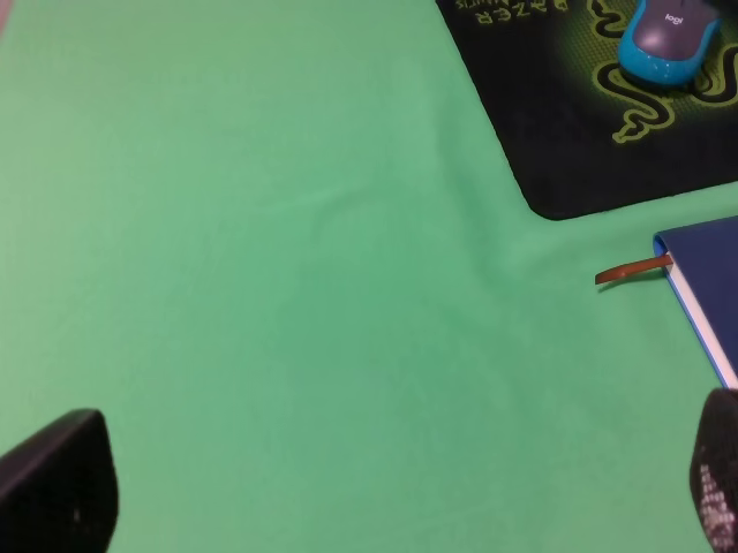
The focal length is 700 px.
- farther from camera (the spot at <542, 494> vs the spot at <474, 131>): The spot at <474, 131>
- closer to viewer the spot at <483, 38> vs the spot at <141, 410>: The spot at <141, 410>
- distance camera to the spot at <319, 78>: 504 millimeters
